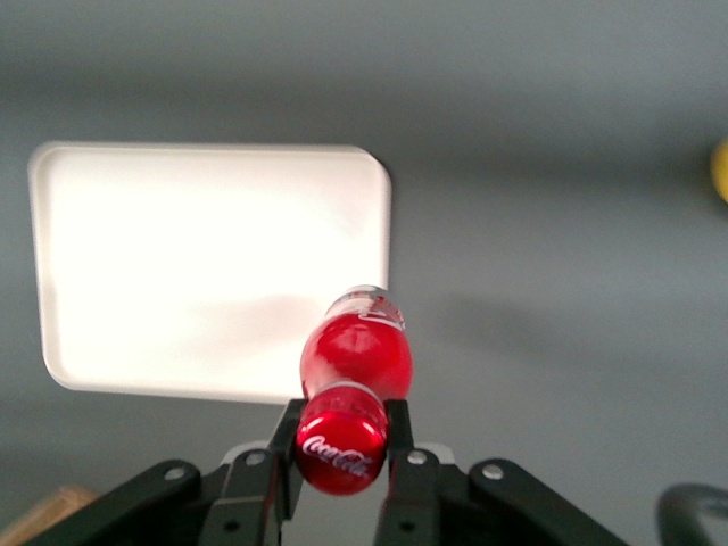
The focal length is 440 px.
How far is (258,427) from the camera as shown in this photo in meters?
0.480

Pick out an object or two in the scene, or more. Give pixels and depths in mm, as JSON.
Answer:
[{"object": "tray", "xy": [171, 262], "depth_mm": 467}, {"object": "bottle", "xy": [355, 363], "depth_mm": 163}]

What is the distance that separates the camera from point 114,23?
17.56 inches

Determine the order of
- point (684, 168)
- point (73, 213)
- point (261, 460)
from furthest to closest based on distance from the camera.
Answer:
1. point (73, 213)
2. point (684, 168)
3. point (261, 460)

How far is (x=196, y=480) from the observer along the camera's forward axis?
0.346ft

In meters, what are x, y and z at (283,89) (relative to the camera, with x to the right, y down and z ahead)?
(-0.087, -0.187, 0.443)

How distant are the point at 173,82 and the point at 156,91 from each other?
0.81 inches

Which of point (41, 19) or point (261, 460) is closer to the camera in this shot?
point (261, 460)

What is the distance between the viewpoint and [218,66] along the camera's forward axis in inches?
17.50

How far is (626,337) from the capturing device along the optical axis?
1.473ft

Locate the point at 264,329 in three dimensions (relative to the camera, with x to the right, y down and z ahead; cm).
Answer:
(-11.2, 5.9, 46.9)

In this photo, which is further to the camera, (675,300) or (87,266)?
(87,266)

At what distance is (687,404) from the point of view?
1.483ft

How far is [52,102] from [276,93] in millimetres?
240

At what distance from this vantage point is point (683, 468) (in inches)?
18.06

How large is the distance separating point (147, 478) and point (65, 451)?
1.701 ft

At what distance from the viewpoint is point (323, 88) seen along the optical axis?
441 mm

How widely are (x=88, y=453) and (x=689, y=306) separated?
2.206ft
